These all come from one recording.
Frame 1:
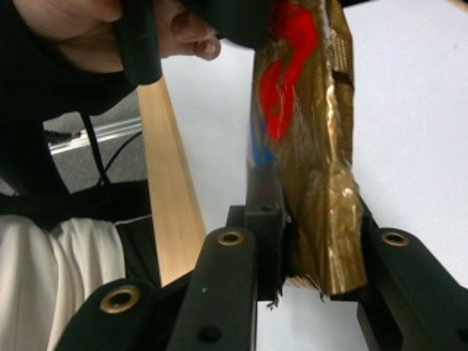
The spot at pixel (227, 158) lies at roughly 14.8 inches from the camera.
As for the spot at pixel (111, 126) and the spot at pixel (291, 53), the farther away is the spot at pixel (111, 126).
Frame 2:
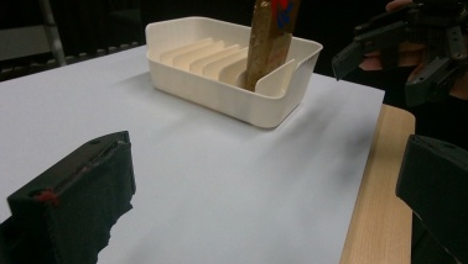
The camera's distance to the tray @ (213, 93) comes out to 13.9 inches.
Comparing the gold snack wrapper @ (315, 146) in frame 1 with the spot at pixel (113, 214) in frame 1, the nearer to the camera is the gold snack wrapper @ (315, 146) in frame 1.
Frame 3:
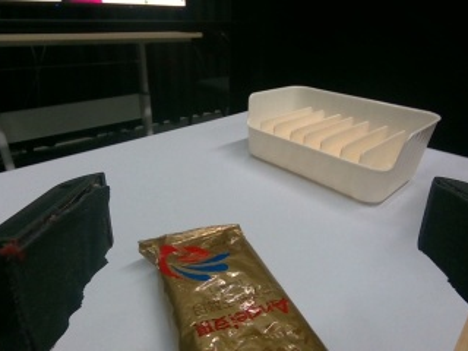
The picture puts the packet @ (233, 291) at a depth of 8.8 inches.
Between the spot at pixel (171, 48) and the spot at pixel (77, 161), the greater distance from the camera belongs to the spot at pixel (171, 48).
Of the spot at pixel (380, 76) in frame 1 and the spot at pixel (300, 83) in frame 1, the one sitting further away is the spot at pixel (380, 76) in frame 1.
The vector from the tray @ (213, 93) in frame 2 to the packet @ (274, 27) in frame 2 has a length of 4.3 inches.
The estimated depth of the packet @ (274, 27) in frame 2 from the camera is 12.2 inches.
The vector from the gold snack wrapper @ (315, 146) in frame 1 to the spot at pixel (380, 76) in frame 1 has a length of 16.2 inches.
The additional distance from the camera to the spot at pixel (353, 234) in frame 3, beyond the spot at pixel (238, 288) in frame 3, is 4.0 inches.
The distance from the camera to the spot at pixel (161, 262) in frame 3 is 9.8 inches.
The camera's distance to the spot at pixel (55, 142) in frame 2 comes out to 11.5 inches.
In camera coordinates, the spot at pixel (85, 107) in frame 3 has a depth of 67.0 inches.
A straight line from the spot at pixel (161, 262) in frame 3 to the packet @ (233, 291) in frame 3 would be 2.5 inches long.
